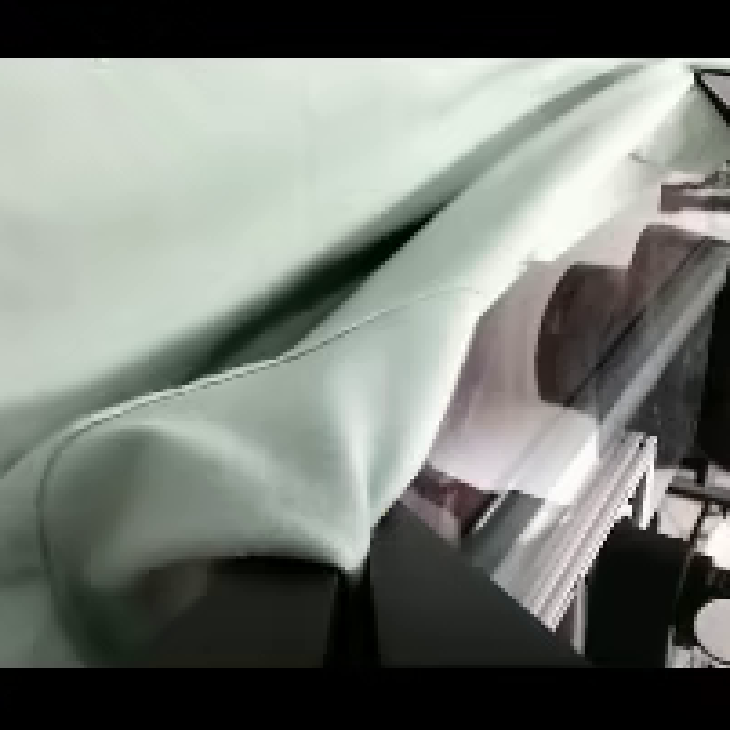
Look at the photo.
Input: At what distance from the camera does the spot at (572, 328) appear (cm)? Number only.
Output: 66.5
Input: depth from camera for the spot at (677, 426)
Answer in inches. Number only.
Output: 43.2
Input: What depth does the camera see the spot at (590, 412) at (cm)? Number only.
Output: 74.1
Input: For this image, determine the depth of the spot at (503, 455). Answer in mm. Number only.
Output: 594
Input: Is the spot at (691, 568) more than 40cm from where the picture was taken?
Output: yes
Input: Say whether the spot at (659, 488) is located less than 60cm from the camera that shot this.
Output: no
